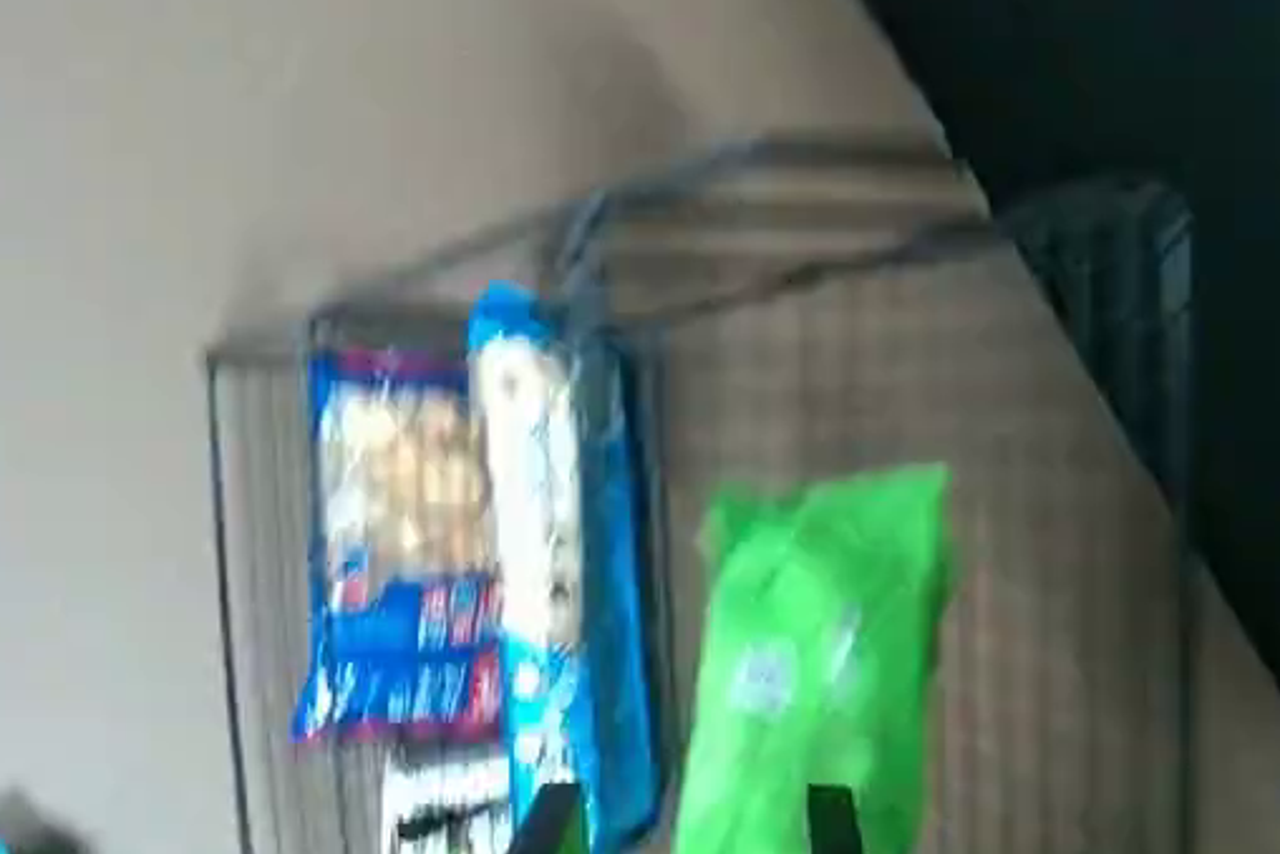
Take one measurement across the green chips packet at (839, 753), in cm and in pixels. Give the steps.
Actual size ≈ 5.5 cm
Opposite edges: (690, 738), (923, 762)
Size in the image = √((923 − 690)² + (762 − 738)²) = 234 px
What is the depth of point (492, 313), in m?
0.370
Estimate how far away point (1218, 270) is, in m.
0.591
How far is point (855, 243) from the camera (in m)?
0.647
